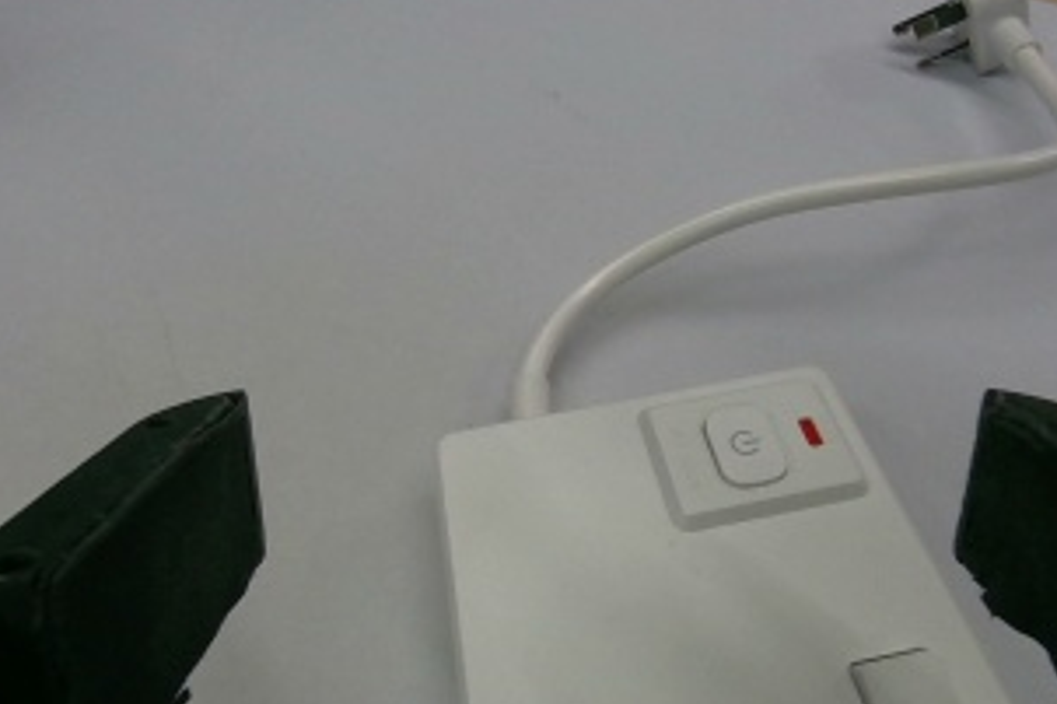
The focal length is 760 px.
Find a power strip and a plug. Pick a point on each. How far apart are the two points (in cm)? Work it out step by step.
Power strip: pixel (719, 642), depth ≈ 12.7 cm
Plug: pixel (981, 15), depth ≈ 24.9 cm
Difference in the image plane ≈ 19.9 cm
Depth difference = 24.9 − 12.7 = 12.2 cm
Total distance = √(difference in the image plane² + depth difference²) = √(19.9² + 12.2²) = 23.3 cm
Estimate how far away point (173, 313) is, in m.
0.222
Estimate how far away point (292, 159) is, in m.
0.268
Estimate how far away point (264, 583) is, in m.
0.165
